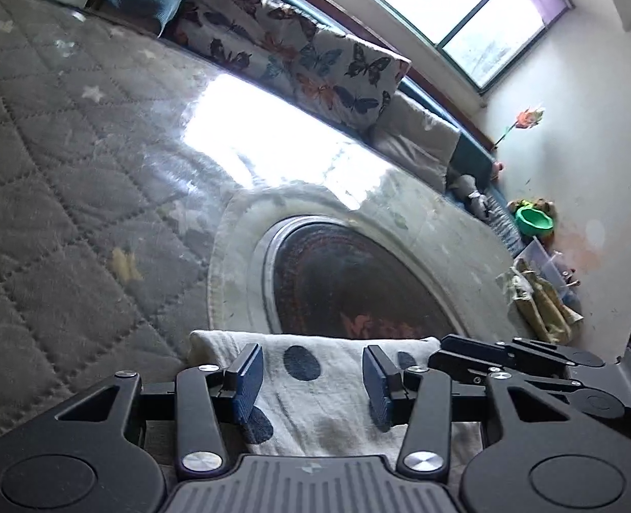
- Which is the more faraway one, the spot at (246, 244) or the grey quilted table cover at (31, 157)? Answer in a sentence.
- Between the spot at (246, 244) and the grey quilted table cover at (31, 157), the greater distance from the camera belongs to the spot at (246, 244).
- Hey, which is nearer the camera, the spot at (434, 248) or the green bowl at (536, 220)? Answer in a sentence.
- Of the spot at (434, 248) and the green bowl at (536, 220), the lower depth value goes to the spot at (434, 248).
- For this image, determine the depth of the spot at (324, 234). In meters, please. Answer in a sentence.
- The range from the camera to the spot at (324, 234) is 0.331 meters.
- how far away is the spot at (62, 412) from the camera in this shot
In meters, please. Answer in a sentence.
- In this image, the depth of the spot at (62, 412) is roughly 0.067 meters.
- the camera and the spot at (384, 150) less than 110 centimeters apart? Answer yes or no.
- no
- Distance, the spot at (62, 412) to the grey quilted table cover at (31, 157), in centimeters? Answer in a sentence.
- The spot at (62, 412) and the grey quilted table cover at (31, 157) are 17.6 centimeters apart.
